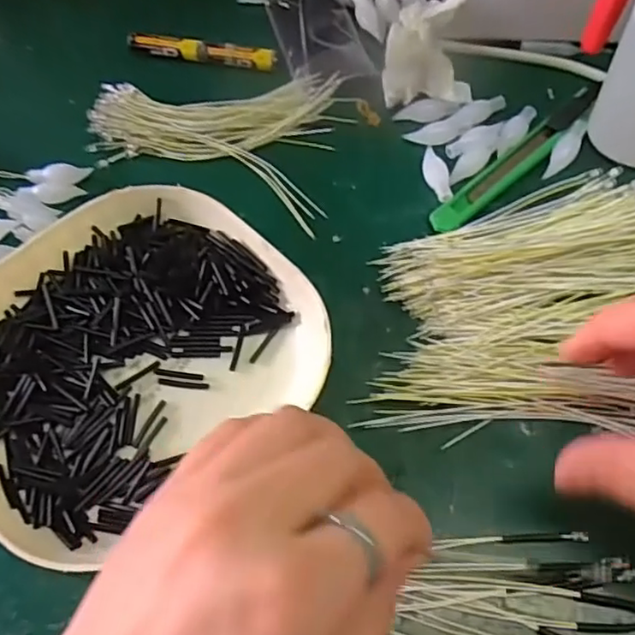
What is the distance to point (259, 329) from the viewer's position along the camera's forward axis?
0.253 metres

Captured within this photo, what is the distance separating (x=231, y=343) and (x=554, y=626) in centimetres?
15.2

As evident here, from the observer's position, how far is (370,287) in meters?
0.263

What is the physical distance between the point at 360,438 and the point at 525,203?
0.436 feet

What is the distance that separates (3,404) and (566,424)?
21.6 cm

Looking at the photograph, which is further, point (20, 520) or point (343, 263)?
point (343, 263)

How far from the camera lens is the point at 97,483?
22.4 centimetres

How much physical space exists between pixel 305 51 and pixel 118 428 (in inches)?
8.52

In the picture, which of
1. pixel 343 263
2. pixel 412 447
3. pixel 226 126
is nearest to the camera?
pixel 412 447

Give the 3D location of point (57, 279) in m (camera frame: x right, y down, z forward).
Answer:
(-0.111, -0.016, 0.262)

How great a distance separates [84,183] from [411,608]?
0.775 ft

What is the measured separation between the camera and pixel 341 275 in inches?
10.54

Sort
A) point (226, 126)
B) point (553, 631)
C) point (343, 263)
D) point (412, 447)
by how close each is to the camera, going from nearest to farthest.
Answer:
point (553, 631) < point (412, 447) < point (343, 263) < point (226, 126)

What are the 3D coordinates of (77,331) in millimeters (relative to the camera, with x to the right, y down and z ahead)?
(-99, 6, 254)

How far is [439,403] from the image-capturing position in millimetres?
232

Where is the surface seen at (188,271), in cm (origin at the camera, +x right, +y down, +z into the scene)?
(-5.4, -1.9, 25.8)

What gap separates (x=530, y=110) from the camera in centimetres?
29.6

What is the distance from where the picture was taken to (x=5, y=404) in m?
0.240

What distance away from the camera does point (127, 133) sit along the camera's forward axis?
1.009ft

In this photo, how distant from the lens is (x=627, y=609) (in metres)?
0.196

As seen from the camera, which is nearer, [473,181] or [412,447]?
[412,447]

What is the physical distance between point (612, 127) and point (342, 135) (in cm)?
12.3

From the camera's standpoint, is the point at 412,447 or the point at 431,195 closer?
the point at 412,447
